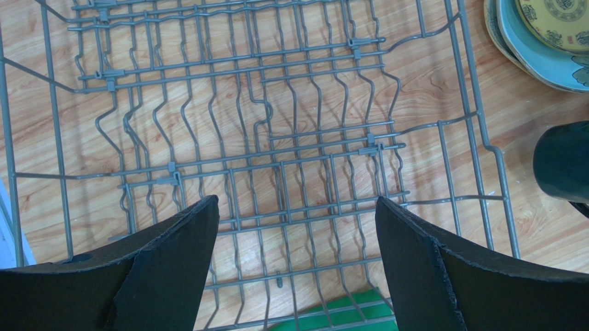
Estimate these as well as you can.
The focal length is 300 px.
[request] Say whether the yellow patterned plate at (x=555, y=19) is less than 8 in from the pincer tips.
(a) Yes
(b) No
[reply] (b) No
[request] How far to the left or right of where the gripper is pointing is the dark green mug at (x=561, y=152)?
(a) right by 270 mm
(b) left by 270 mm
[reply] (a) right by 270 mm
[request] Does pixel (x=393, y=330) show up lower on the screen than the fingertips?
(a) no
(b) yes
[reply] (b) yes
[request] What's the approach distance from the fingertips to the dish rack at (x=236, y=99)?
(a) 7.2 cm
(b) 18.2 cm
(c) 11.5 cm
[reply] (b) 18.2 cm
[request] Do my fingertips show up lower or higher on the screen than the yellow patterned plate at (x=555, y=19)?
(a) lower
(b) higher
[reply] (a) lower
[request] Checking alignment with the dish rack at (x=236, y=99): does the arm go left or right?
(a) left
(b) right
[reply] (a) left
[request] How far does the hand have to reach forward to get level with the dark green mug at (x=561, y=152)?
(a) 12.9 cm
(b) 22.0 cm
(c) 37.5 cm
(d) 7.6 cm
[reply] (a) 12.9 cm
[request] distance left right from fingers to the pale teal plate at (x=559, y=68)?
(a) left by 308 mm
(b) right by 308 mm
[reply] (b) right by 308 mm
